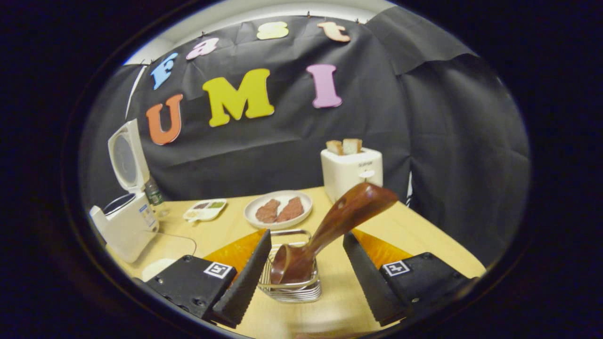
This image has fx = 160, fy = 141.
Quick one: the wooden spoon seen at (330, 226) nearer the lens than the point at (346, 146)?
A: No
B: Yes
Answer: B
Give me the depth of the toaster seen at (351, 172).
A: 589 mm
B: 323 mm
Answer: B
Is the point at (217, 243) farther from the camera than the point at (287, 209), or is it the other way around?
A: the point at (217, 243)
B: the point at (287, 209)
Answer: B
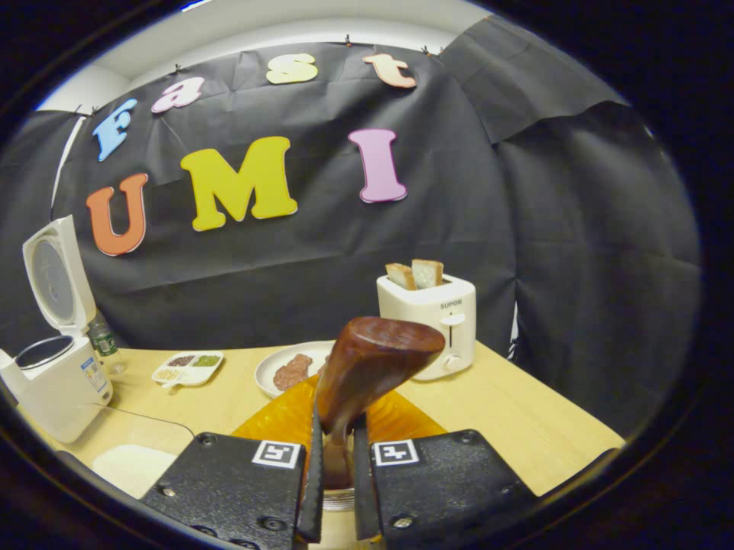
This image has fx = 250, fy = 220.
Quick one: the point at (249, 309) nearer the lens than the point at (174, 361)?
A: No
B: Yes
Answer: A
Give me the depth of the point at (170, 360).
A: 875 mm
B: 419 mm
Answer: B
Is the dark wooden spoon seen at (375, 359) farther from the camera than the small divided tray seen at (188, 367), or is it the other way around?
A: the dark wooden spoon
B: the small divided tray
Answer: B
